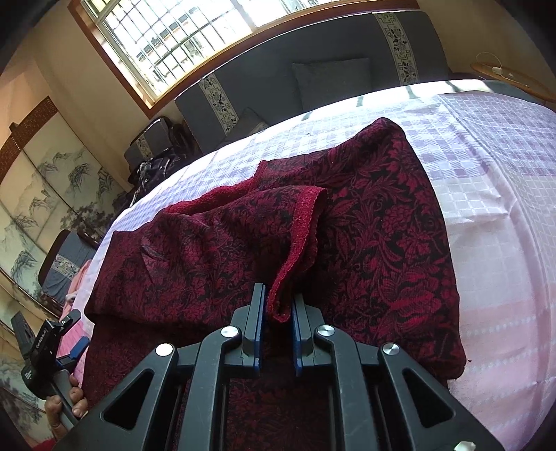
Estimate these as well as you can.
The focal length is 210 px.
sensor-to-point at (361, 321) distance: 0.09 meters
which farther the dark red garment at (365, 222) vs the point at (132, 93): The point at (132, 93)
depth to the grey sofa at (260, 75): 0.85 meters
